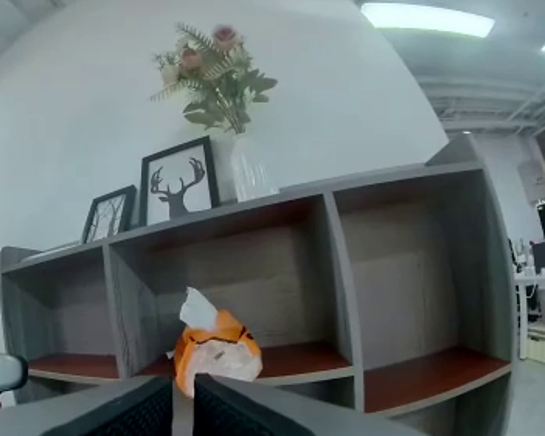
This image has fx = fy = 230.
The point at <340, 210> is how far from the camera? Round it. 39 cm
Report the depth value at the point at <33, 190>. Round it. 47 cm
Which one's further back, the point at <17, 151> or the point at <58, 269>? The point at <17, 151>
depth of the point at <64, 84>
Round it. 58 cm
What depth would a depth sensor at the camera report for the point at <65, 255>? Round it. 27 cm
